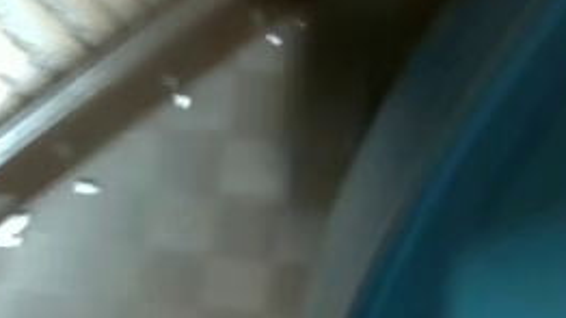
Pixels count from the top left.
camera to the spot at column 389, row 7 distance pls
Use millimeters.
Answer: roughly 121 mm
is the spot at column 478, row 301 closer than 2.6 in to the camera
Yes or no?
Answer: no
